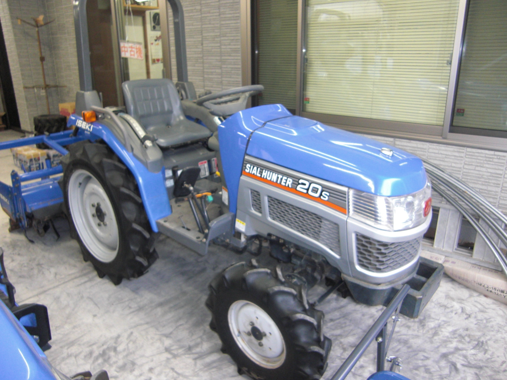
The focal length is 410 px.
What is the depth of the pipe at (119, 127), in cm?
241.5
